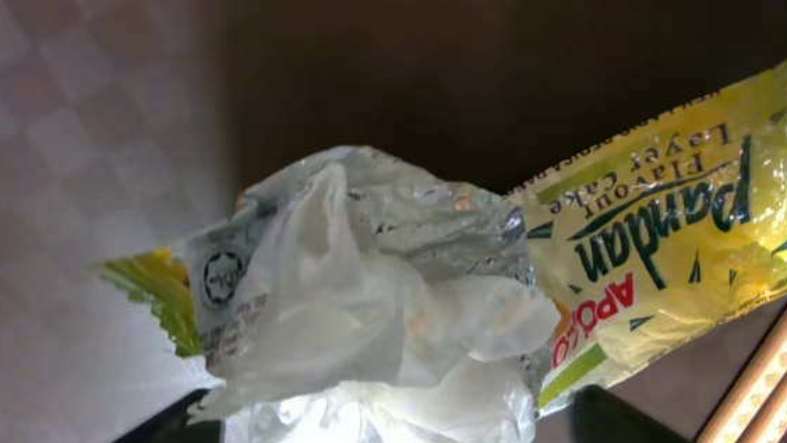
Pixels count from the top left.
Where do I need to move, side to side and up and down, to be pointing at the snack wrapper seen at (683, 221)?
Right by 6.8 centimetres, then up by 3.2 centimetres
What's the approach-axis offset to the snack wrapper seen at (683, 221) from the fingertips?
~2.7 centimetres
